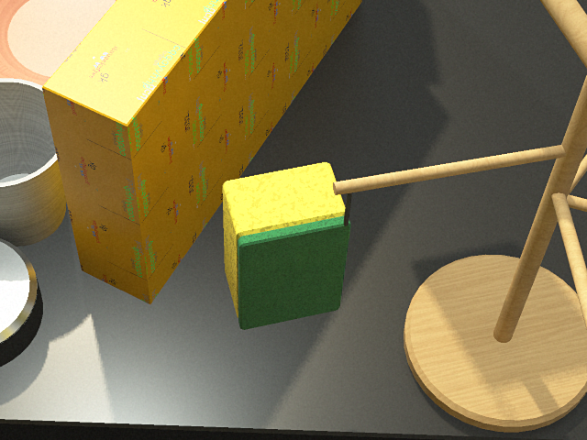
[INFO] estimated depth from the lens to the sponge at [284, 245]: 594 millimeters
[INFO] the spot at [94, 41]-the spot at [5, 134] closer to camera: The spot at [94, 41]
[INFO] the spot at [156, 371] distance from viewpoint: 744 millimeters
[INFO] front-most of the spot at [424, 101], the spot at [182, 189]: The spot at [182, 189]
